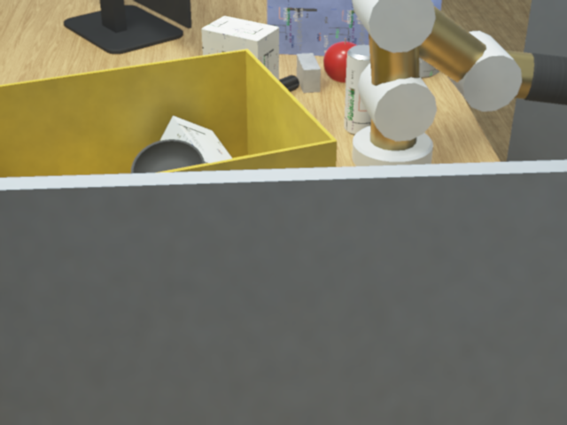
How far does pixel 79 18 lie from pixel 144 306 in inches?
45.43

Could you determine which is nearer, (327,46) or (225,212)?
(225,212)

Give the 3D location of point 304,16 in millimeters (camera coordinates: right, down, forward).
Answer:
(38, -362, 1629)

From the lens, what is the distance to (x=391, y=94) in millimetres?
1208

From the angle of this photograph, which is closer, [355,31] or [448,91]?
[448,91]

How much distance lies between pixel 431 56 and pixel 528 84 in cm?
16.9

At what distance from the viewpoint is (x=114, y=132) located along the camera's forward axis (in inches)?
48.32

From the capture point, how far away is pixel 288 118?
113.3 centimetres

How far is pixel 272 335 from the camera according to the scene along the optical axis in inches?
32.71

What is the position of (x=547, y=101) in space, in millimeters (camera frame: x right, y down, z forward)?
(397, -167, 1326)

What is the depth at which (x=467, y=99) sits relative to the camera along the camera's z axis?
1.300 m

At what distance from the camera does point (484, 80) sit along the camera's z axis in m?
1.287

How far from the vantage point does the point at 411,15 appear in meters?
1.152

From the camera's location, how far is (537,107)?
2.939m

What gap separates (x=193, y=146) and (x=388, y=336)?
40.1 centimetres

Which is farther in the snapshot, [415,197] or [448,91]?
[448,91]

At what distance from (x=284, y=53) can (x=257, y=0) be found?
31.7cm
